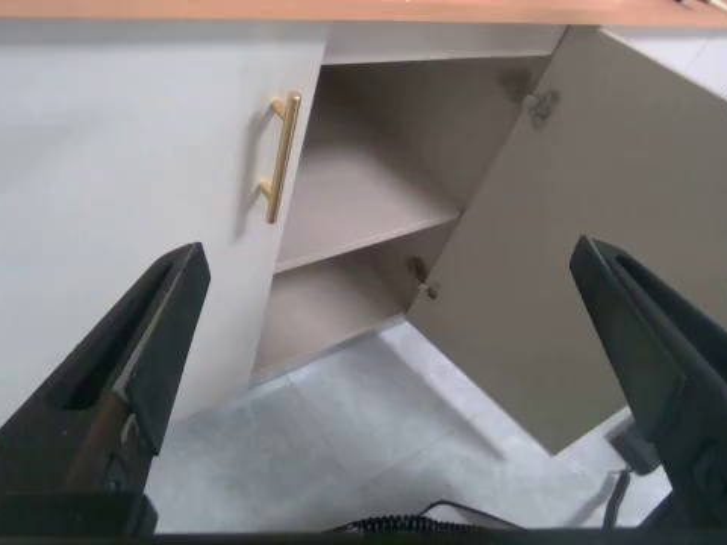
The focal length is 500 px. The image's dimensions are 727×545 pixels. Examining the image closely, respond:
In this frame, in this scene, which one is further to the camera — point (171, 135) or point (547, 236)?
point (547, 236)

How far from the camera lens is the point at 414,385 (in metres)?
1.12

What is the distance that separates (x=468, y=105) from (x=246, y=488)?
75.9 cm

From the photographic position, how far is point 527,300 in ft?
2.77

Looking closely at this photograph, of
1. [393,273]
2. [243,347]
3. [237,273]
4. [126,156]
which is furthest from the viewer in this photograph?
[393,273]

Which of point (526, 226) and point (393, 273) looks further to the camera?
point (393, 273)

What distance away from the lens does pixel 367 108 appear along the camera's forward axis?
1.00 m

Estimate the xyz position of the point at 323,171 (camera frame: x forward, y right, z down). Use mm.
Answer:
(854, -69, -172)

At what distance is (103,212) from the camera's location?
403 mm

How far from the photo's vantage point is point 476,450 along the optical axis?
107.2 centimetres

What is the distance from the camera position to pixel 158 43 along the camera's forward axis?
32.5cm

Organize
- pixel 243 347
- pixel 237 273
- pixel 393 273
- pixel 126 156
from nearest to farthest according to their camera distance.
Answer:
pixel 126 156, pixel 237 273, pixel 243 347, pixel 393 273

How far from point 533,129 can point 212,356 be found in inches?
22.46

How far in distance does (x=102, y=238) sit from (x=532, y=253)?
626 mm

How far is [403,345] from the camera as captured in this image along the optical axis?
1175mm

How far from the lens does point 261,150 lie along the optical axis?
45.4 centimetres

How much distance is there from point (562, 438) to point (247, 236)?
696 millimetres

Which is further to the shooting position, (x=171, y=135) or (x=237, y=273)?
(x=237, y=273)

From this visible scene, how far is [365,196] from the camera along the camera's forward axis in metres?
0.85

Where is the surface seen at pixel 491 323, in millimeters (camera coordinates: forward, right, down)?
(922, 236, 95)

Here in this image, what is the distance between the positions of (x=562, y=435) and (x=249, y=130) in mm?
781

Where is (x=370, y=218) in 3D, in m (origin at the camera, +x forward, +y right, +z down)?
(0.813, 0.010, -0.087)

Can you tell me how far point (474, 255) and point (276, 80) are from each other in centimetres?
56.8
